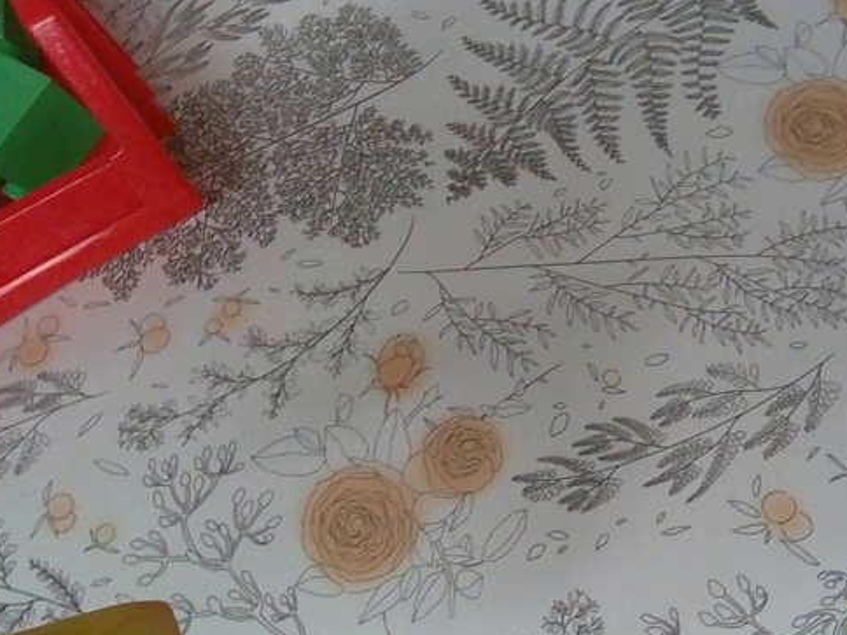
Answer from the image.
(1) Which way, right or left, should the green lego at (21, 130) be shifted to be centred horizontally in the image?
Solution: Right
(2) Is the red tray at (32, 247) offset to the left relative to the end effector? Return a boolean.
Solution: True
(3) Relative to the green lego at (21, 130), is the red tray at (32, 247) up or down in the image?
Solution: Down
(4) Suppose the gripper extends 60 millimeters forward. Do the fingertips end up short of the point level with the red tray at (32, 247)? Return a boolean.
Solution: True
